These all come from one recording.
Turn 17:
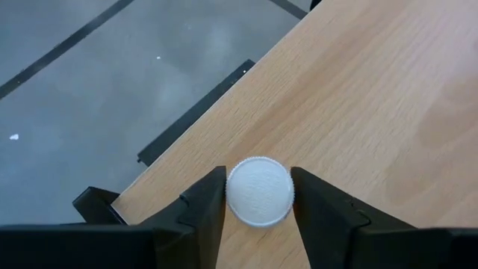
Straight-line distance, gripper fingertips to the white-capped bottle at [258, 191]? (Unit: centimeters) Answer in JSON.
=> {"estimate_cm": 2.3}
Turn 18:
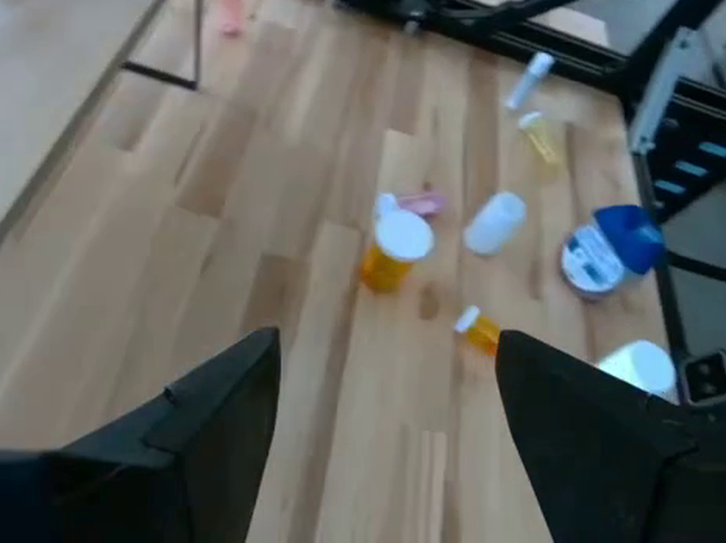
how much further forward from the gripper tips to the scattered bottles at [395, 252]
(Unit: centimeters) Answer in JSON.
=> {"estimate_cm": 27.5}
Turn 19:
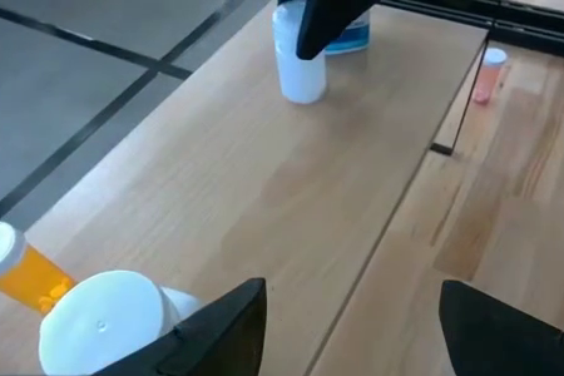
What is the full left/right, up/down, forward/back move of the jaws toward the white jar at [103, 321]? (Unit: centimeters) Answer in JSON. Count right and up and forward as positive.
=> {"right_cm": -7.9, "up_cm": -1.5, "forward_cm": 1.1}
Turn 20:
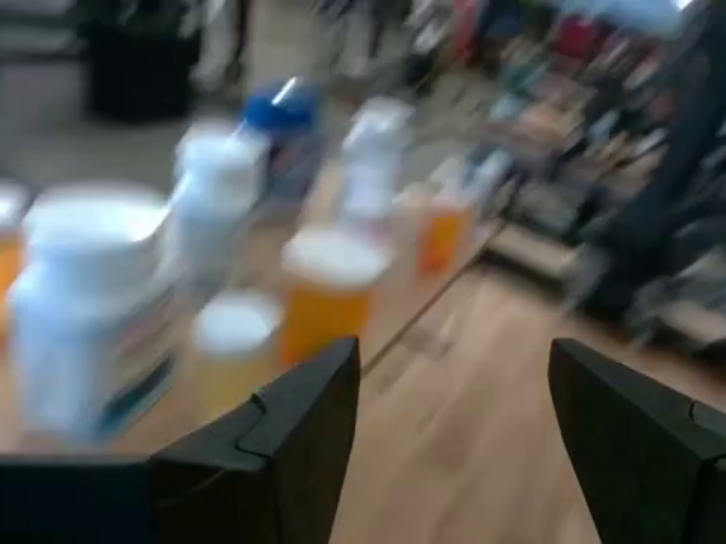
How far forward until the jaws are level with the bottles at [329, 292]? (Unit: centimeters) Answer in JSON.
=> {"estimate_cm": 9.8}
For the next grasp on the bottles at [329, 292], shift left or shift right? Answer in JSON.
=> {"estimate": "left"}
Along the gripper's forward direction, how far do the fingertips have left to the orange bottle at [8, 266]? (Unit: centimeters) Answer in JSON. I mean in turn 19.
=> {"estimate_cm": 5.5}
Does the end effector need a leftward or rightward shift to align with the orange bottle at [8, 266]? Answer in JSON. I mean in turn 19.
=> {"estimate": "left"}
